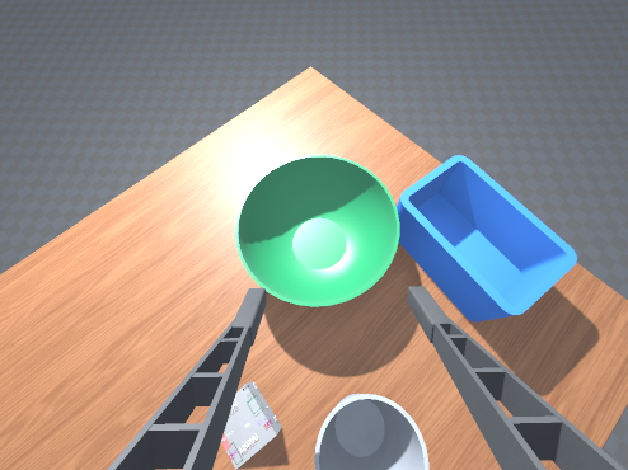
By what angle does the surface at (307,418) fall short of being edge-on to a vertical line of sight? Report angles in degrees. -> 90
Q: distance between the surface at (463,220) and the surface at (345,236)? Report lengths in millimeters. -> 146
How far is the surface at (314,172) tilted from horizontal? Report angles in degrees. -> 70
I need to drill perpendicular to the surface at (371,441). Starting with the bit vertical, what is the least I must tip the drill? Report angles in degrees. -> 1
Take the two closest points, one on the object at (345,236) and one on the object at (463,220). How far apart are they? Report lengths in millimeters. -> 4
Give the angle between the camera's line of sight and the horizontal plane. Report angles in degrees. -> 69
